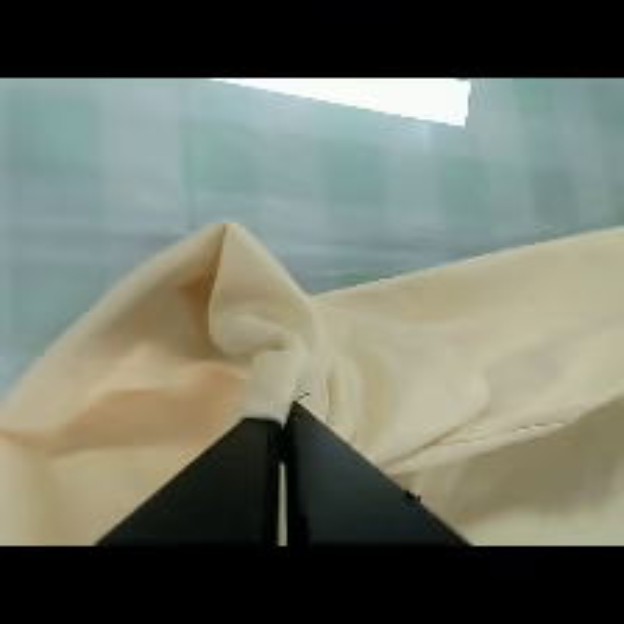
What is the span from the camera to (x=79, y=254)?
11.30 inches

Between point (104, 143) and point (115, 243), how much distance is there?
0.048 meters

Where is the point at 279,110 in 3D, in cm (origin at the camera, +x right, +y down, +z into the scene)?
(-0.5, -11.3, 35.4)

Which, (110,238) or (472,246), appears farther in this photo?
(472,246)

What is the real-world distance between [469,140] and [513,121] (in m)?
0.047

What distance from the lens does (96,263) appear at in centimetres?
29.0

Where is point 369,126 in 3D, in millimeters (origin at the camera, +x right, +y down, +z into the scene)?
(45, -111, 380)

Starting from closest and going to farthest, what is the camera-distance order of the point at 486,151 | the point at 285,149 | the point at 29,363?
the point at 29,363, the point at 285,149, the point at 486,151

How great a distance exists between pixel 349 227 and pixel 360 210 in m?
0.014

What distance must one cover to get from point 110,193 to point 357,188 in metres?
0.136

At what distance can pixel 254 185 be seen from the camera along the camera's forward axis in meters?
0.336

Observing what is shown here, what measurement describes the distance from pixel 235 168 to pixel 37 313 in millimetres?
121

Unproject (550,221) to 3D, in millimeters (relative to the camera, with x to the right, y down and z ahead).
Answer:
(169, -66, 434)

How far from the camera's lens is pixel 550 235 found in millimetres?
431

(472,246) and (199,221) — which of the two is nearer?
(199,221)

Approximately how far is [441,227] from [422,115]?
71mm

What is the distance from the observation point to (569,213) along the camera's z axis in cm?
44.5

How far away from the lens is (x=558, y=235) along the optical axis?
1.426ft

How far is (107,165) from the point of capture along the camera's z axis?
0.302 metres

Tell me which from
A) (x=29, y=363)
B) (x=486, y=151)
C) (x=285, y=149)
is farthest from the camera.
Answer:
(x=486, y=151)

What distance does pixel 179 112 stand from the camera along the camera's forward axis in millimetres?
326

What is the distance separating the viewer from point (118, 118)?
12.21 inches

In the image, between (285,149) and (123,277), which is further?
(285,149)
